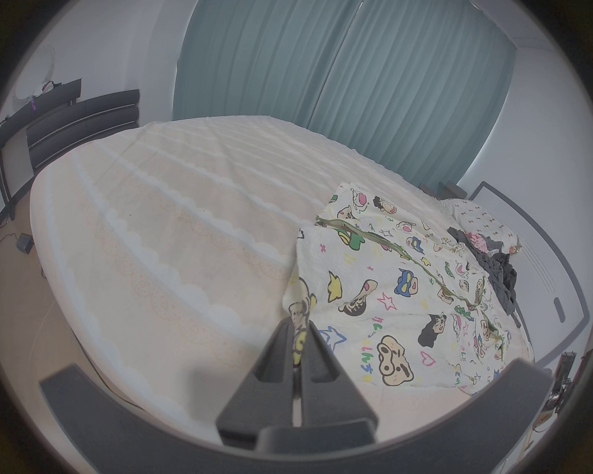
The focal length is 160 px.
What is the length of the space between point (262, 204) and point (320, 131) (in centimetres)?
144.7

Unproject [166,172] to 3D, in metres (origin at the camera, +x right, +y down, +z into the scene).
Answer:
(-0.205, -0.104, 0.202)

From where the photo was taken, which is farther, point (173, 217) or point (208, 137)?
point (208, 137)

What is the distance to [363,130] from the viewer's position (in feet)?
3.977

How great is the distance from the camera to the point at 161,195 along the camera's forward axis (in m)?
0.165

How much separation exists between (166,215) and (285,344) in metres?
0.178

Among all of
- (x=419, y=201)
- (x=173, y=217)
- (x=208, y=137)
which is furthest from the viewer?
(x=419, y=201)

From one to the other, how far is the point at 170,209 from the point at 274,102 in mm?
1591

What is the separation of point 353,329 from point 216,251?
13.9cm

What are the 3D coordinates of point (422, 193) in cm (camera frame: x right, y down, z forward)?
(101.5, -35.2, 104.5)

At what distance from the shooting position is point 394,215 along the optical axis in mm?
324

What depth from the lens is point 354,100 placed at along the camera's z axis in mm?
1063

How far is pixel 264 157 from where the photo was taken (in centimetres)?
35.7

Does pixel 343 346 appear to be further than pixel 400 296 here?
No

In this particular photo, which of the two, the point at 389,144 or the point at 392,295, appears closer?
the point at 392,295

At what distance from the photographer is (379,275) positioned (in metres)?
0.159

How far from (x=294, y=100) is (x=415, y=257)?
1.568m

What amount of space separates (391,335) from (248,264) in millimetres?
154

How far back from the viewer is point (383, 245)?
217 millimetres

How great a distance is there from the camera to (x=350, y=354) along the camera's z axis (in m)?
0.103

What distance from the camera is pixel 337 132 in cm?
127.7

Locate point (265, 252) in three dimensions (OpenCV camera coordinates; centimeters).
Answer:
(-3.1, 1.6, 16.2)

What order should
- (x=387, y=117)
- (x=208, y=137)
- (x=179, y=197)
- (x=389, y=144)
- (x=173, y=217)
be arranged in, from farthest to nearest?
(x=389, y=144) > (x=387, y=117) > (x=208, y=137) > (x=179, y=197) > (x=173, y=217)
